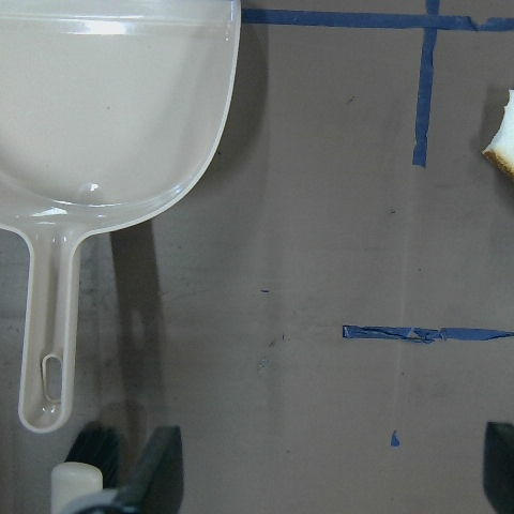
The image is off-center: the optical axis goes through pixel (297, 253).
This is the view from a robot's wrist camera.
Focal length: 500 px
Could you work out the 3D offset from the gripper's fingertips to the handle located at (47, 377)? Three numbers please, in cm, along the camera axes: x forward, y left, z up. (16.4, 17.4, -2.1)
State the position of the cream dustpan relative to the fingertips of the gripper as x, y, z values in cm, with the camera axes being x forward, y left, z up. (21.2, 16.8, 17.0)
